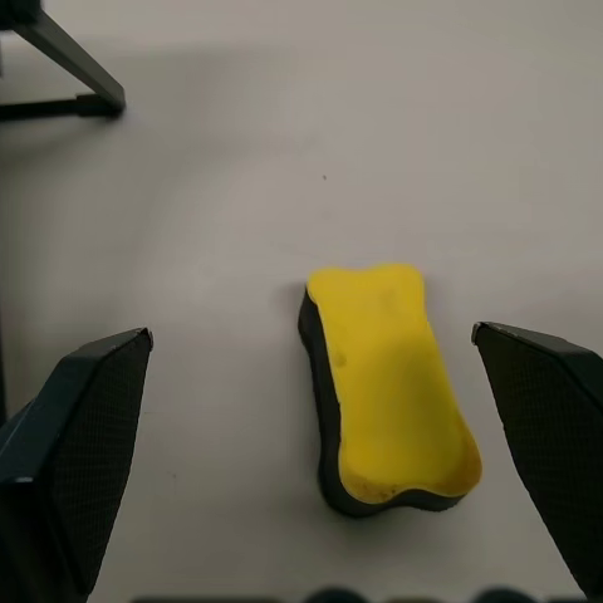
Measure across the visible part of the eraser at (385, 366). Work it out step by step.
Real span ≈ 6.7 cm
Edges: (372, 267), (404, 505)
Span in the image = sqrt((404 - 372)^2 + (505 - 267)^2) = 240 px
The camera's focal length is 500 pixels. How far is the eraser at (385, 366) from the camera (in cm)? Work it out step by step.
Distance = focal length * real span / span in the image = 500 * 6.7 / 240 = 14.0 cm
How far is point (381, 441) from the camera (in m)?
0.122
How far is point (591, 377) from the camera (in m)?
0.073
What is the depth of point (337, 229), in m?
0.176
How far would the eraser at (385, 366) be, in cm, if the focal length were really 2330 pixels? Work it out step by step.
Distance = focal length * real span / span in the image = 2330 * 6.7 / 240 = 65.0 cm
